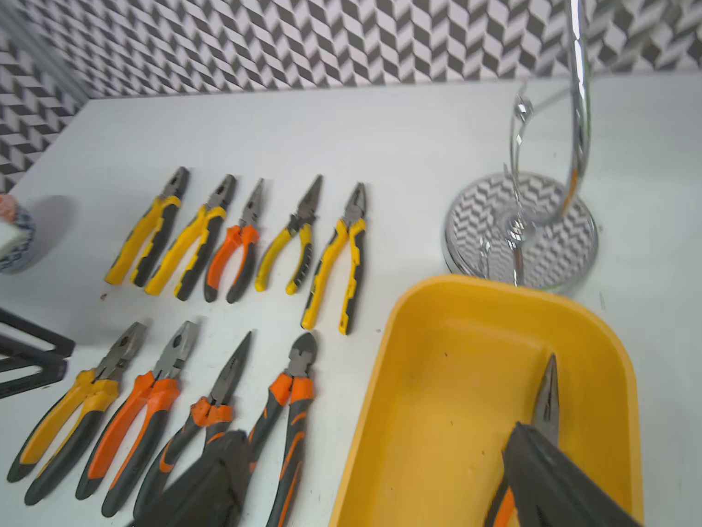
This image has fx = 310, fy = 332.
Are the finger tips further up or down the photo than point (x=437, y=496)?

In the photo, the finger tips appear further up.

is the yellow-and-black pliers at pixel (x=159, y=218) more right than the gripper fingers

no

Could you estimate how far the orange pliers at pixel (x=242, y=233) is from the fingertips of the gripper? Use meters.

I estimate 0.33m.

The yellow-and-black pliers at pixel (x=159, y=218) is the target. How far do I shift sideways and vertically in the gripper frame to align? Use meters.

Move 0.28m left and 0.05m down.

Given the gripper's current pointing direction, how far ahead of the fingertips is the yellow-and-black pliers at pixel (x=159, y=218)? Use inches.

13in ahead.

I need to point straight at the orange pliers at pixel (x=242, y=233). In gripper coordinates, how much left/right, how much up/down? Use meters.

Move 0.14m left and 0.05m down.

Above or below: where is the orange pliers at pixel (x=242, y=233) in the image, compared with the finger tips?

The orange pliers at pixel (x=242, y=233) appears above the finger tips in the image.

